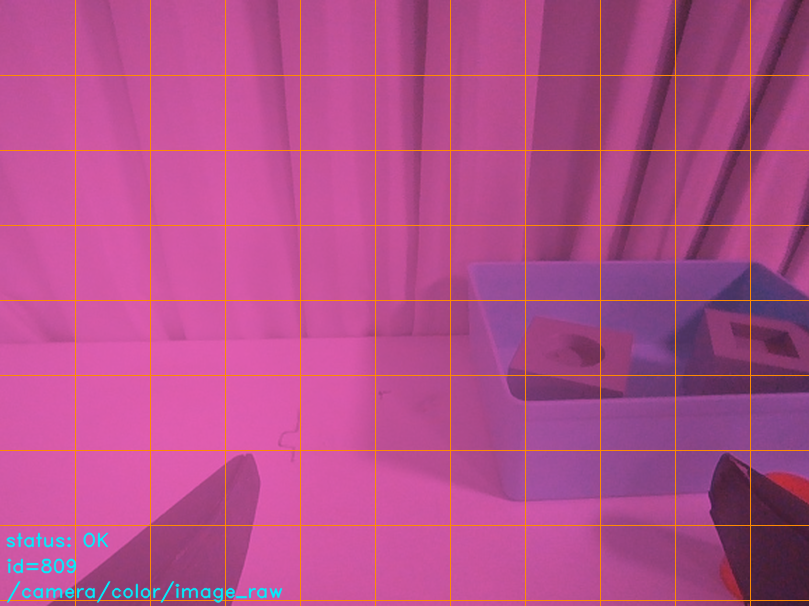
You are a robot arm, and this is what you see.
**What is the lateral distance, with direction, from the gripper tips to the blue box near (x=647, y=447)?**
right by 15.2 centimetres

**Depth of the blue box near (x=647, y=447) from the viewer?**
39.9 centimetres

